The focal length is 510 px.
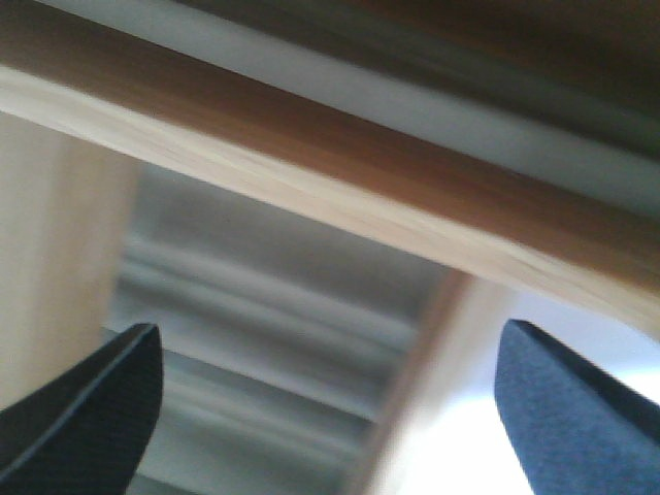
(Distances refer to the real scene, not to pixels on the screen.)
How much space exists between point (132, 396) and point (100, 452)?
12 mm

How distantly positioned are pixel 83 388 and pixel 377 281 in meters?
0.518

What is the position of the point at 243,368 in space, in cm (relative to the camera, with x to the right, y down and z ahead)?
(-10.2, 16.4, 61.2)

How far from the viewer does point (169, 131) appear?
0.618ft

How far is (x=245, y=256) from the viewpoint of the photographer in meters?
0.596

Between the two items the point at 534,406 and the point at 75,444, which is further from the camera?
the point at 534,406

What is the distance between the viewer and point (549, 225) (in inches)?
8.48

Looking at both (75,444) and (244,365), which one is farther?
(244,365)

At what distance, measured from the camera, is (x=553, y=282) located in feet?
0.610

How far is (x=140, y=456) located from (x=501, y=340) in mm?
82

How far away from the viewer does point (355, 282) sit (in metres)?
0.593

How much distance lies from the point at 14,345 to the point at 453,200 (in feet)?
1.331

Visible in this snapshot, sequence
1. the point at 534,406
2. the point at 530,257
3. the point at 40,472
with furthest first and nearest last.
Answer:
1. the point at 530,257
2. the point at 534,406
3. the point at 40,472

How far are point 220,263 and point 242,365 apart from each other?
0.410 ft

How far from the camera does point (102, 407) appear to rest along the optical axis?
87 millimetres

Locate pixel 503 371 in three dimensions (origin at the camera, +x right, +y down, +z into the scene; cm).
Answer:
(3.9, 3.2, 11.7)

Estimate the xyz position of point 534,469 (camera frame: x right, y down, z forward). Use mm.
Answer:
(40, 47, 101)

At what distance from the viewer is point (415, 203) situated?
191 millimetres

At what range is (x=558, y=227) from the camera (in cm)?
21.8

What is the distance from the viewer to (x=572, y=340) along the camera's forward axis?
12.64 inches

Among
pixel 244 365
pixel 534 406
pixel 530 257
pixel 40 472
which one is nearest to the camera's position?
pixel 40 472

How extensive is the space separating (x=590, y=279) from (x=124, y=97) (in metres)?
0.182

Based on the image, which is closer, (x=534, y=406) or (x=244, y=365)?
(x=534, y=406)
